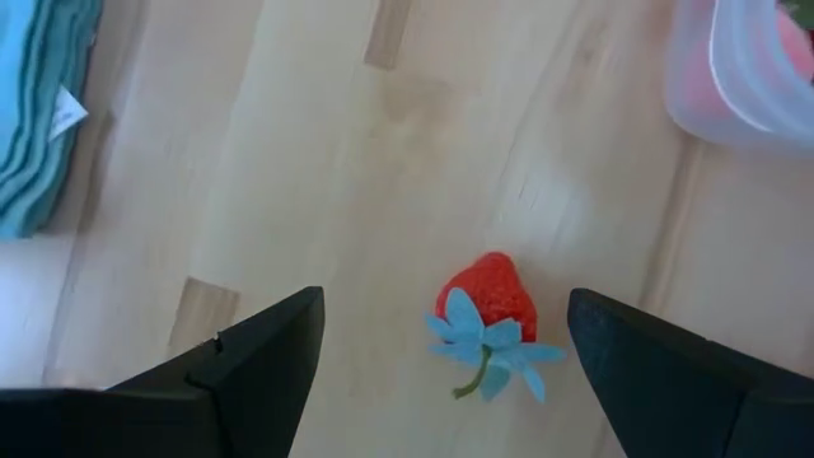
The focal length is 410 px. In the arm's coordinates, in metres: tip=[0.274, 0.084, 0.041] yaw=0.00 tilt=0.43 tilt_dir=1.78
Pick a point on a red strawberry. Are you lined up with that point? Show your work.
Red strawberry: pixel (487, 280)
Spot straight below the gripper: (449, 297)
Gap right in the image ≈ 0.013 m
Gap up in the image ≈ 0.005 m
Image right, in the arm's axes = (cos(yaw), sin(yaw)) = (cos(0.00), sin(0.00)) = (1.000, 0.000)
Image up, in the arm's axes = (-sin(yaw), cos(yaw)) = (0.000, 1.000)
Move = gap right × image right + gap up × image up = 0.013 × (1.000, 0.000) + 0.005 × (0.000, 1.000) = (0.013, 0.005) m
Target = tip + move = (0.274, 0.084) + (0.013, 0.005) = (0.287, 0.089) m
Length of the move = √(0.013² + 0.005²) = 0.014 m
Lined up (within 0.02 m)? 0.014 < 0.02, so yes
